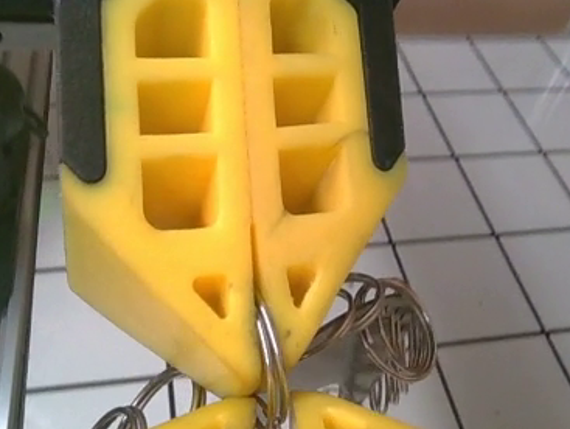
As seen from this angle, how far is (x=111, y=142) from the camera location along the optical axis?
3.17 inches

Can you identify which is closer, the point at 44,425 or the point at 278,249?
the point at 278,249

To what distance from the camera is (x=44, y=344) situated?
0.437 metres

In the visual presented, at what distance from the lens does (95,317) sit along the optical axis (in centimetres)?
45.6

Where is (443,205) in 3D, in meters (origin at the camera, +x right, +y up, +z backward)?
(0.148, 0.008, -0.581)

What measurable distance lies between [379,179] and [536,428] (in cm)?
42.5

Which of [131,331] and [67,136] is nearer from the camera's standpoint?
[67,136]

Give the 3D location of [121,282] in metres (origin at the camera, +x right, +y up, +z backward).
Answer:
(-0.023, -0.010, -0.086)

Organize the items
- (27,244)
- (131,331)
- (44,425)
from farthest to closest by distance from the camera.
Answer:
(27,244), (44,425), (131,331)

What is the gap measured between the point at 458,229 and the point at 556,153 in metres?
0.172

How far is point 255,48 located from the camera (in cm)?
8.9

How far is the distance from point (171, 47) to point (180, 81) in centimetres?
1.2

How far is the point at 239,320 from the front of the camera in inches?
3.31

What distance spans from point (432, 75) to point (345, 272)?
664mm

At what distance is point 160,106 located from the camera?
88 millimetres

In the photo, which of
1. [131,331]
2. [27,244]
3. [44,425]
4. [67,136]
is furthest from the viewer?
[27,244]

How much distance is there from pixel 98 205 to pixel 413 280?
18.24 inches

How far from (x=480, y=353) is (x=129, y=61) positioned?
1.493 ft

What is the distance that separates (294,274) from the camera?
0.089m

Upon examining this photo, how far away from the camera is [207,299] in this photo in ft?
0.285

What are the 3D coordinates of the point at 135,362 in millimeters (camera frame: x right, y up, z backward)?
(-107, -106, -438)

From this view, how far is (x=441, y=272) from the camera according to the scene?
1.739 ft

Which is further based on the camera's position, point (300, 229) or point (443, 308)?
point (443, 308)
